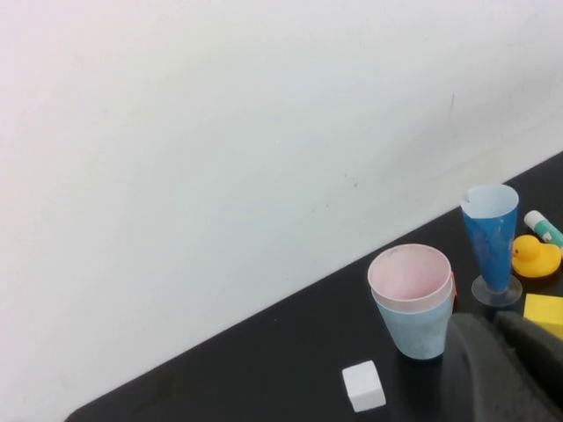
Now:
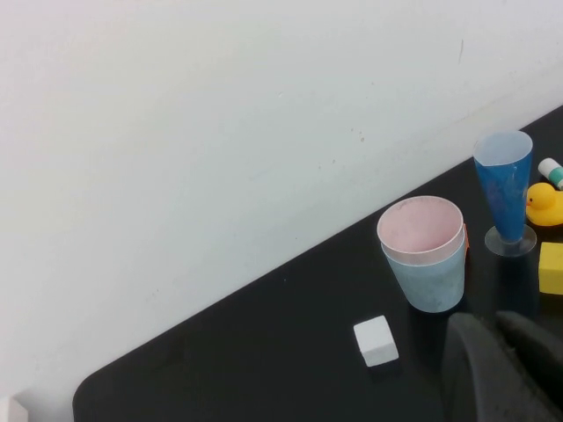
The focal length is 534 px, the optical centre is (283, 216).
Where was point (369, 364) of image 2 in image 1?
[356, 409]
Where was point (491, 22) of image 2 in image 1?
[481, 80]
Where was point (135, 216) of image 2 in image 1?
[132, 253]
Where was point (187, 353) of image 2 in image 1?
[175, 392]
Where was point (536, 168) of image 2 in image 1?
[522, 220]
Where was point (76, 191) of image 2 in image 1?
[75, 227]
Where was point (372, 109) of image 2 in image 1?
[366, 157]
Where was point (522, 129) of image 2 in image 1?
[507, 182]
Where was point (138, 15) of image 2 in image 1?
[147, 63]
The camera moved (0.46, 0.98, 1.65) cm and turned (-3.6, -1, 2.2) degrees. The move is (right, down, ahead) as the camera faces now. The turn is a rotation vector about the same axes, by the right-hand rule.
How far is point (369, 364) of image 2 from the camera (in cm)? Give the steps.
Same point in image 1: (356, 409)
Lens distortion: small
With the camera's turn undone = (356, 409) rotated by (3.6, 1, -2.2) degrees = (371, 369)
Disparity in y = 369 - 364 = 5 px, too small to triangulate
Depth: about 54.1 cm
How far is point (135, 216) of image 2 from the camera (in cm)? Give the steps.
Same point in image 1: (132, 253)
Lens distortion: small
With the camera's turn undone = (132, 253) rotated by (3.6, 1, -2.2) degrees = (143, 225)
Disparity in y = 225 - 216 = 9 px, too small to triangulate
Depth: about 59.1 cm
